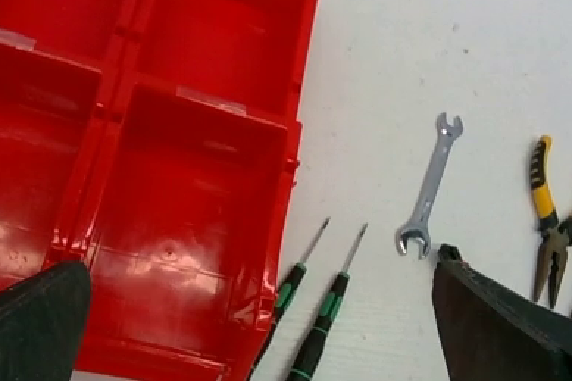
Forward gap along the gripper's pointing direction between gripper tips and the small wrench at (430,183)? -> 0.249 meters
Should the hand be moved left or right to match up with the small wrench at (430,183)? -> right
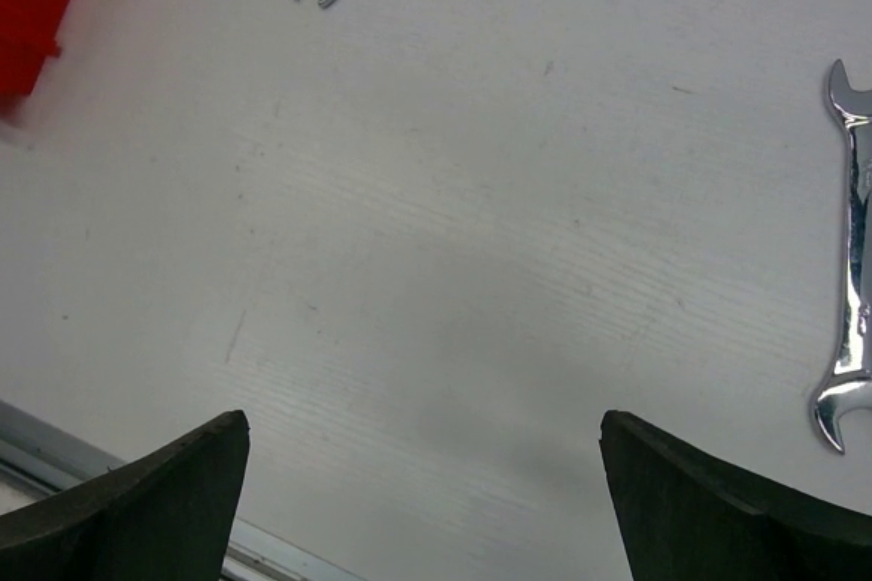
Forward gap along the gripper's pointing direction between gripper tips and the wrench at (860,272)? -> 0.102 meters
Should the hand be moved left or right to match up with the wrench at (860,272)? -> right
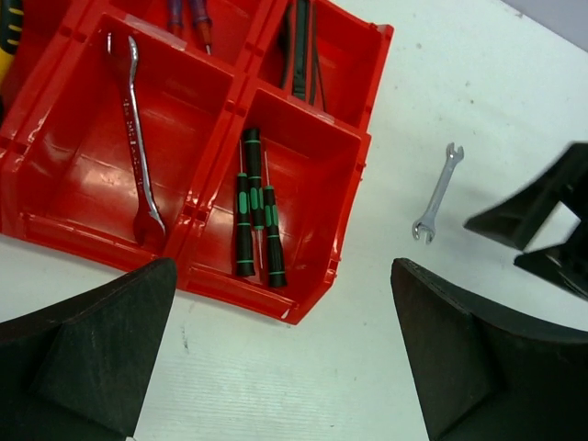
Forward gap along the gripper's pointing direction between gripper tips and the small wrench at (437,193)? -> 0.229 meters
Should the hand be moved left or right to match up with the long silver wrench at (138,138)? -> left
